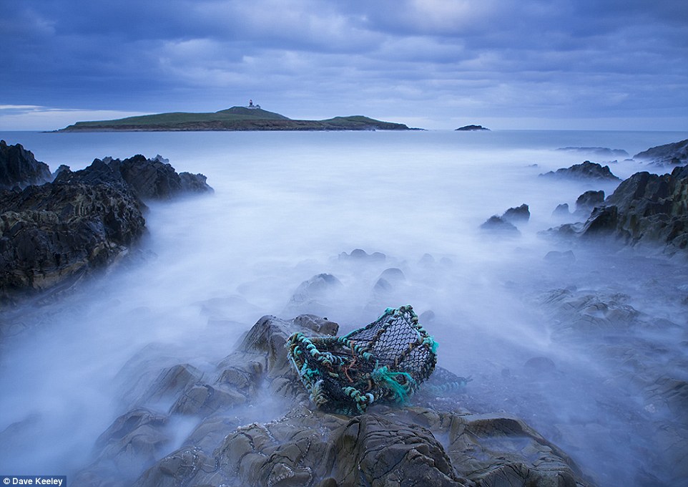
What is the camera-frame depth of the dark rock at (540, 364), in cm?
463.1
